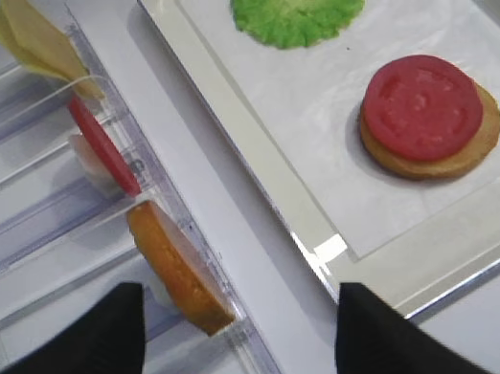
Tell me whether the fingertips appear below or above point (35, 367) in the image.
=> above
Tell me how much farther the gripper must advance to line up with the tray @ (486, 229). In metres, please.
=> 0.20
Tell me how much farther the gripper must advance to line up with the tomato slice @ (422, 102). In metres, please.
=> 0.24
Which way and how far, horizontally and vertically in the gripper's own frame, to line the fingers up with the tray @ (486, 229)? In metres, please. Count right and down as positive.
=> 0.17, 0.07
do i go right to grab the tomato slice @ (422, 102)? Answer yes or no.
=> yes
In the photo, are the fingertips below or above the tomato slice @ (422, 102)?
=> below
